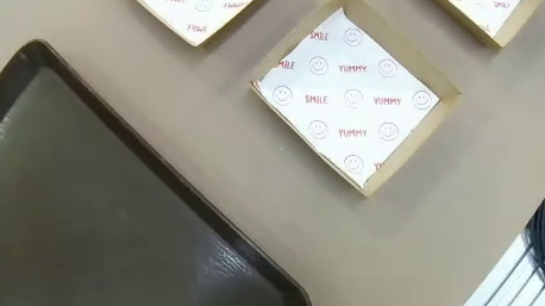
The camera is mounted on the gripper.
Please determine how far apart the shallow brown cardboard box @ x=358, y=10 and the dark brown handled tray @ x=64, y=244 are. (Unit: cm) 35.9 centimetres
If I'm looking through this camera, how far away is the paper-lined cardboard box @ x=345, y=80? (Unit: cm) 38.4 centimetres
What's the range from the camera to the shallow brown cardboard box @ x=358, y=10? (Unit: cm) 37.5 centimetres
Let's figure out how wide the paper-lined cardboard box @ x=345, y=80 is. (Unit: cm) 15.9 centimetres
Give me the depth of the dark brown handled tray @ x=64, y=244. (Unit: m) 0.379 metres
